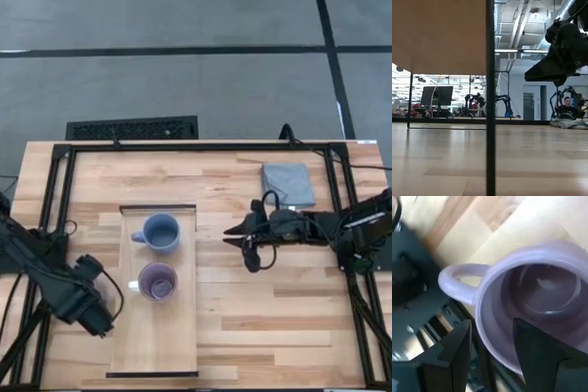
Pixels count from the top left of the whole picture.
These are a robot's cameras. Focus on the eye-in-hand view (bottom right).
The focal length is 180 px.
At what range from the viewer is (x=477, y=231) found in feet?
0.70

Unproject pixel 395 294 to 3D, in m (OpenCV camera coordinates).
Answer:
(-0.108, 0.000, 0.191)

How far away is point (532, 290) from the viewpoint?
0.19 m

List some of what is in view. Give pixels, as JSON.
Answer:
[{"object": "handle", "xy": [457, 282]}]

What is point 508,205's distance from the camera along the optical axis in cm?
19.3

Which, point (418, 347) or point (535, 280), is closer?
point (535, 280)

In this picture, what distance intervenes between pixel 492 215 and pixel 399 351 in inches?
10.79

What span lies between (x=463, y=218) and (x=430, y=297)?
0.11 m

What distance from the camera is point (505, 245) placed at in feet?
0.68

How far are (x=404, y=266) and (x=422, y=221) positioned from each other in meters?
0.08

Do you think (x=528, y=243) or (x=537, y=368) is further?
(x=528, y=243)

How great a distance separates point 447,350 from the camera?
0.07 meters

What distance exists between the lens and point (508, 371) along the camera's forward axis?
22.3 centimetres

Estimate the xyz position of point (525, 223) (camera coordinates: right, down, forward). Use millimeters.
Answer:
(37, -76, 192)

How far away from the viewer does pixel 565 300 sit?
18.0 cm

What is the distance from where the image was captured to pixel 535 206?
18.4 cm

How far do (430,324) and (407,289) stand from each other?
0.07 meters

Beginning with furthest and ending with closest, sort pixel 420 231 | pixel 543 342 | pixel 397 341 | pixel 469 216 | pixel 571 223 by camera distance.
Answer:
pixel 397 341, pixel 420 231, pixel 469 216, pixel 571 223, pixel 543 342
